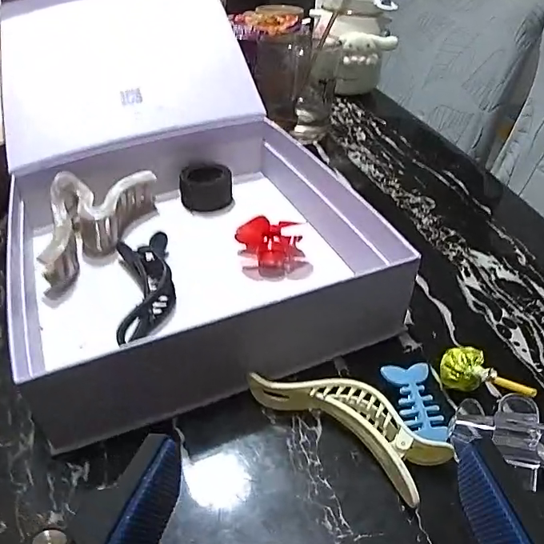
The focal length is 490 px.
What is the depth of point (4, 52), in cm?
33.2
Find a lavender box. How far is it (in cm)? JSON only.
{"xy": [123, 69], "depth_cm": 36.5}
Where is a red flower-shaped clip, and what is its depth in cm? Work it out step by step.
Position in the image: (274, 250)
Edge pixels: (240, 242), (297, 242)
Apparent size = 297 - 240 = 57 px
Physical size ≈ 4.0 cm
Distance from the camera = focal length · physical size / apparent size = 490 · 4.0 / 57 = 34.4 cm
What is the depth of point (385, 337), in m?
0.299
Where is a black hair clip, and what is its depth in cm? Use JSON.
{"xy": [146, 264], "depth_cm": 30.8}
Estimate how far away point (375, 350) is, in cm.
29.4
